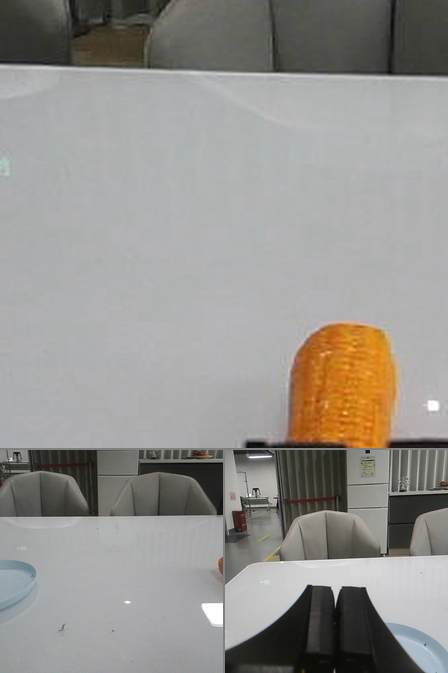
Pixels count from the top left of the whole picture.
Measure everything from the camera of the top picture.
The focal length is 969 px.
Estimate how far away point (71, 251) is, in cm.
56.5
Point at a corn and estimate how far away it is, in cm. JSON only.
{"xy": [342, 386], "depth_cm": 37.1}
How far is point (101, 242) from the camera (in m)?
0.579
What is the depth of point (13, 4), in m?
1.093
